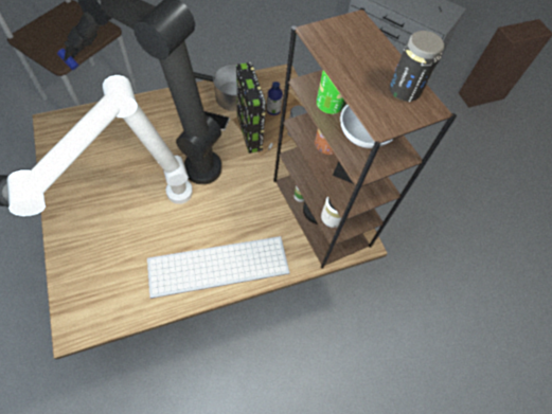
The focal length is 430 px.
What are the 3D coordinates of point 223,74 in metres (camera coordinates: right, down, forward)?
(-0.212, -0.529, 1.705)

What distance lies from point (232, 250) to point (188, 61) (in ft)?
1.945

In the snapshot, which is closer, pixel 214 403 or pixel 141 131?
pixel 141 131

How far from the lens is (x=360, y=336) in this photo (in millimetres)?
2031

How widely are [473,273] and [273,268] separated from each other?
133.1 cm

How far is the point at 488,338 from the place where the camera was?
2070 millimetres

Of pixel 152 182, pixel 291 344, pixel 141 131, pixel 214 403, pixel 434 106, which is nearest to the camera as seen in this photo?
pixel 434 106

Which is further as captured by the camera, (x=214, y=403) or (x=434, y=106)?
(x=214, y=403)

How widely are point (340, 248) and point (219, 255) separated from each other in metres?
0.397

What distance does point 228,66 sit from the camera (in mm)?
1685

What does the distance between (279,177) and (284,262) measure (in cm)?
33.1

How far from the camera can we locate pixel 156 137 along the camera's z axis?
46.32 inches

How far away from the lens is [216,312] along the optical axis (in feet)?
6.673

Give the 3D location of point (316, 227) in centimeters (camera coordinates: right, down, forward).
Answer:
(13.6, 6.8, 146.1)

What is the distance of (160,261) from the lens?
4.436 feet

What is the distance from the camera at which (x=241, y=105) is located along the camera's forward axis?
152.8 cm

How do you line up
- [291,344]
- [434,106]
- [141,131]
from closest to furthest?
1. [434,106]
2. [141,131]
3. [291,344]

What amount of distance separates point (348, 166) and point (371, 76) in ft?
0.672

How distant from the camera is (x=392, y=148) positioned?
1.028 metres

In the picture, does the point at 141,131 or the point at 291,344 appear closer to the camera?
the point at 141,131

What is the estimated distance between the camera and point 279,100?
5.315 feet

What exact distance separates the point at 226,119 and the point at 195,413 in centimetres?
122.8

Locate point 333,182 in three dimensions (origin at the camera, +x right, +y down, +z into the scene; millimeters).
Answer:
(154, -66, 1164)
